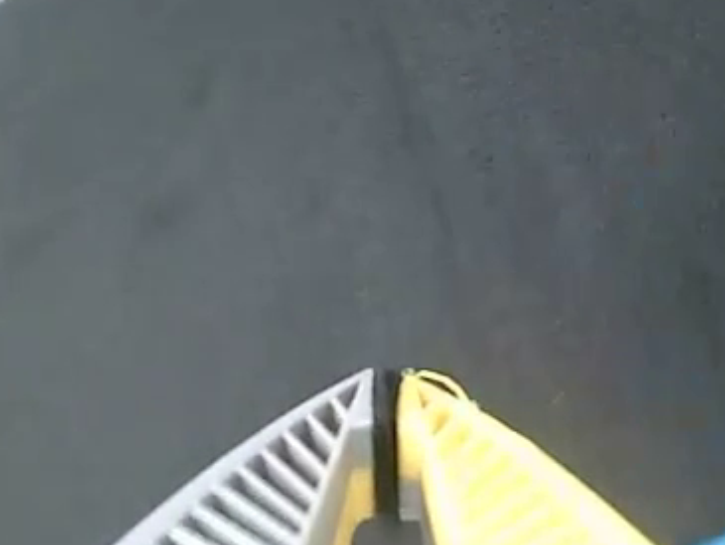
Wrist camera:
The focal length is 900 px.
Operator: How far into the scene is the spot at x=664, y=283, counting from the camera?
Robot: 185 mm
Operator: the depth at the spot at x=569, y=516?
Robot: 100 mm
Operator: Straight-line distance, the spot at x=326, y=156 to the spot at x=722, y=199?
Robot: 104 mm
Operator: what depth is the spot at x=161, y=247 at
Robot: 268 mm
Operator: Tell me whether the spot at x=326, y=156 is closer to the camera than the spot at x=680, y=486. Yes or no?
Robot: no
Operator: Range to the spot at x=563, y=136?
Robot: 204 mm
